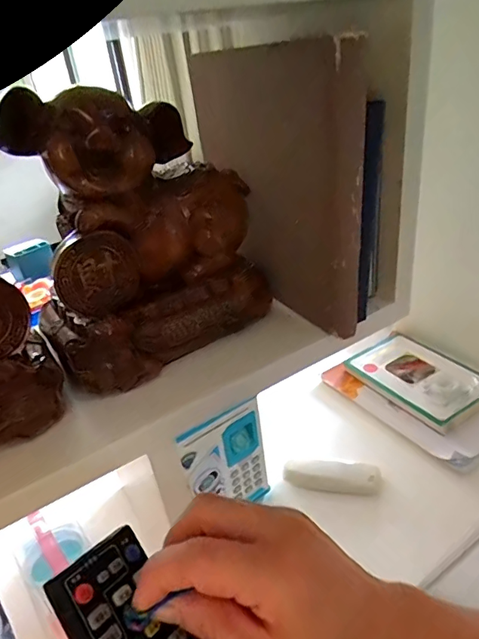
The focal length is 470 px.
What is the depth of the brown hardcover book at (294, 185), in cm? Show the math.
Edges: (328, 35), (328, 334)
Actual size ≈ 29.4 cm
Size in pixels = 334 − 35 = 299 px
Distance from the camera = focal length × actual size / size in pixels = 470 × 29.4 / 299 = 46.2 cm
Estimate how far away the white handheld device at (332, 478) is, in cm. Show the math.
Edges: (282, 473), (382, 481)
Actual size ≈ 13.7 cm
Size in pixels = √((382 − 282)² + (481 − 473)²) = 100 px
Distance from the camera = focal length × actual size / size in pixels = 470 × 13.7 / 100 = 64.4 cm
